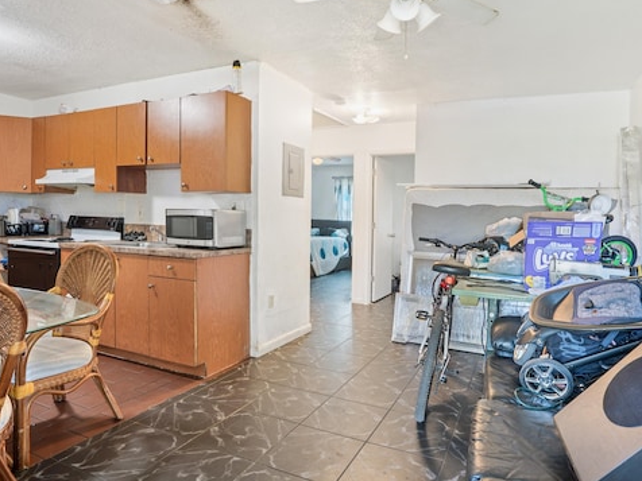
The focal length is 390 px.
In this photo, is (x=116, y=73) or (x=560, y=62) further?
(x=116, y=73)

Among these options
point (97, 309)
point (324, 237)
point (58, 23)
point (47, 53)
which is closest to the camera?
point (97, 309)

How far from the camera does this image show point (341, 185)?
909cm

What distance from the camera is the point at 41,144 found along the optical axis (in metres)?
4.28

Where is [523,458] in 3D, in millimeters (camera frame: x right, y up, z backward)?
(622, -665, -1136)

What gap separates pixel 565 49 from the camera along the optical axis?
2.59m

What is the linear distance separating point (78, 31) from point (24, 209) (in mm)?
2607

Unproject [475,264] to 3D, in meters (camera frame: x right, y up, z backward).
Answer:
(1.02, -0.16, -2.45)

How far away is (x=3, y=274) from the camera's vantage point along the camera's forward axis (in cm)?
414

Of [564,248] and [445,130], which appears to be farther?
[445,130]

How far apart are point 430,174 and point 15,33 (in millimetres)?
3647

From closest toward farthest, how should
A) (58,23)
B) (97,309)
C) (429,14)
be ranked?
(429,14) → (97,309) → (58,23)

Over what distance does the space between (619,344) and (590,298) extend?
0.19 meters

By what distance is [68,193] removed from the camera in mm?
4524

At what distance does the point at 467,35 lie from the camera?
2.46 metres

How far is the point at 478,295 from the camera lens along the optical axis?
6.37ft

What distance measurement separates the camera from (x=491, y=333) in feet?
7.21

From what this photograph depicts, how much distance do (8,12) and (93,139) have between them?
1.31 meters

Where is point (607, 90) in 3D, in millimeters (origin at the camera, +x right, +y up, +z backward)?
(2736, 1428, -3360)

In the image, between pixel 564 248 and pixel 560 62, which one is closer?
pixel 564 248

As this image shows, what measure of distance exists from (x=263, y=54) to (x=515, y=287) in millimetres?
2473

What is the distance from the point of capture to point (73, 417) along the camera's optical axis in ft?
8.04

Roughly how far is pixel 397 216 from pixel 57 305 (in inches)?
180
